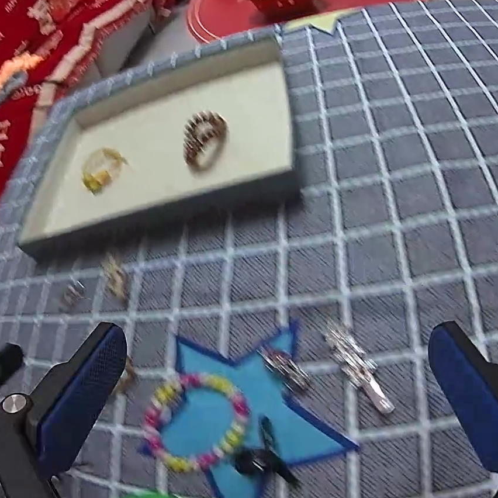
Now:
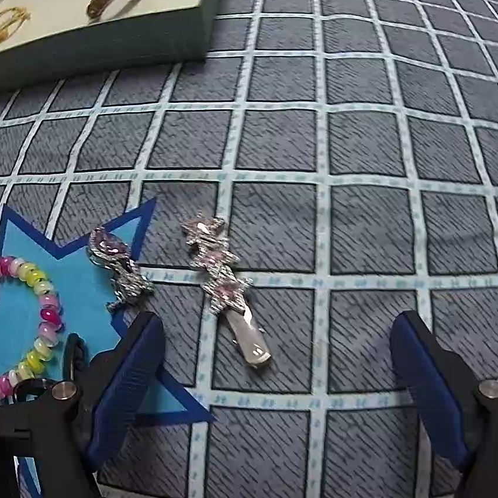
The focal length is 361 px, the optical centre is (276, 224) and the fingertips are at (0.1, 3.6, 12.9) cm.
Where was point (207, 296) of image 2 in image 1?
[347, 376]
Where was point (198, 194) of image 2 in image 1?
[326, 309]
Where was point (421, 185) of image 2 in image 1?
[472, 272]
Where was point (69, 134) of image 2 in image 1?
[213, 275]
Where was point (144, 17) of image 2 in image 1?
[252, 182]
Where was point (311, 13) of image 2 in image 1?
[369, 134]
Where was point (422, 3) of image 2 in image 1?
[452, 92]
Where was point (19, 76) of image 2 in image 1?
[146, 223]
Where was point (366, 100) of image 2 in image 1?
[425, 211]
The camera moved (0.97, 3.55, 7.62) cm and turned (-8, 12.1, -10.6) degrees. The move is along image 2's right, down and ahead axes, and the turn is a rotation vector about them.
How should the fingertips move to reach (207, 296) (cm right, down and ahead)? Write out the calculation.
In image 1: (347, 376)
Lens distortion: too large to triangulate
Depth by eye ≈ 12.7 cm
Right of the camera = (x - centre x) * depth / focal length = (207 - 276) * 12.7 / 361 = -2.4 cm
Down from the camera = (y - centre y) * depth / focal length = (296 - 224) * 12.7 / 361 = 2.5 cm
Offset = (right, down, depth) - fingertips = (-2.4, 2.5, 12.7) - (0.1, 3.6, 12.9) = (-2.5, -1.1, -0.2) cm
If I closed now, would that point be between the fingertips? maybe
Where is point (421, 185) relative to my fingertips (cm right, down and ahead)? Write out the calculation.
In image 1: (472, 272)
Lens distortion: too large to triangulate
Depth by eye ≈ 14.7 cm
Right of the camera ≈ 6.3 cm
Down from the camera ≈ -1.7 cm
Offset = (right, down, depth) - fingertips = (6.3, -1.7, 14.7) - (0.1, 3.6, 12.9) = (6.2, -5.3, 1.8) cm
If I closed now, would that point be between the fingertips? no
